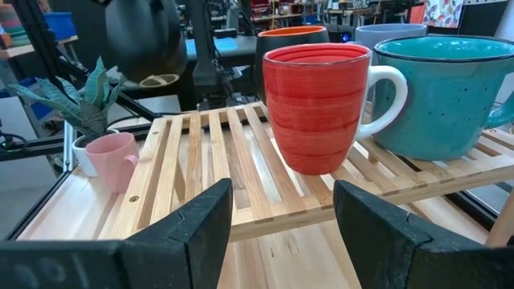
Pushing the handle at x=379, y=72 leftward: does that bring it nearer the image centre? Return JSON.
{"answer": "yes"}
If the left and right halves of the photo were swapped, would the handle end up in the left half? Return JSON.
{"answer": "yes"}
